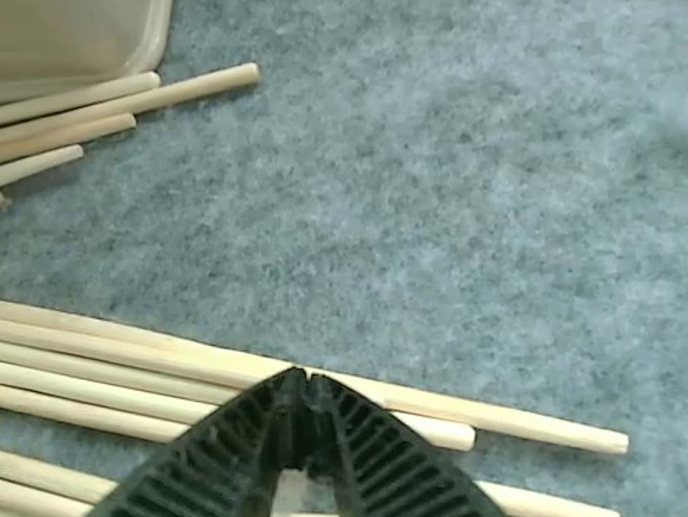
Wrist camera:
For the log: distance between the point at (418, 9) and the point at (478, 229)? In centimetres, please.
7.5 cm

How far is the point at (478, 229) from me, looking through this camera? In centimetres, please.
16.2 cm

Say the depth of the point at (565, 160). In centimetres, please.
16.5 cm

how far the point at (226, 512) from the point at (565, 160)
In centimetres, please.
12.4 cm

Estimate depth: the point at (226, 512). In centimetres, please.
8.6 cm

